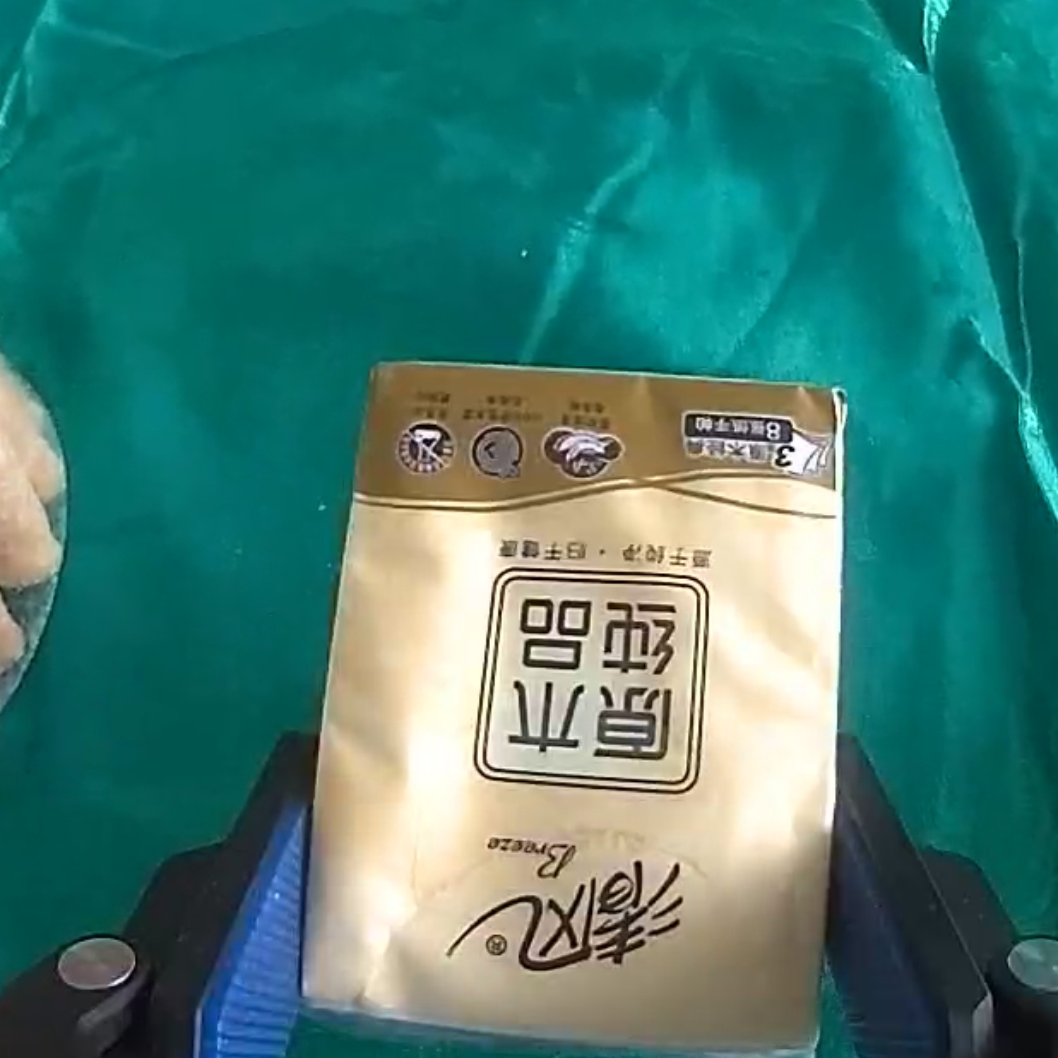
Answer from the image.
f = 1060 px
To grasp the gold tissue pack, what opening width is needed? 5.2 centimeters
